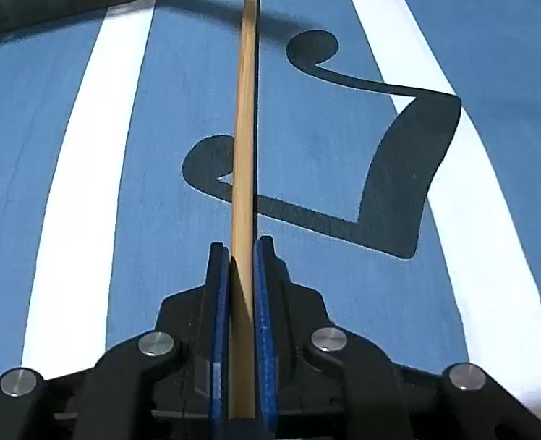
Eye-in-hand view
Prompt: How far back from the lens is pixel (37, 328)?
A. 0.069 m
B. 0.127 m
C. 0.231 m
D. 0.422 m
Response: B

Prompt: Pixel (364, 360) closer than 0.1 m to the lens?
A. Yes
B. No
Response: A

Prompt: I need to know: is pixel (422, 285) nearer the camera than pixel (141, 397) is?
A. No
B. Yes
Response: A

Prompt: distance from camera to pixel (404, 259)?
A. 0.134 m
B. 0.082 m
Response: A

Prompt: distance from camera to pixel (202, 260)?
A. 1.169 m
B. 0.573 m
C. 0.281 m
D. 0.138 m
Response: D

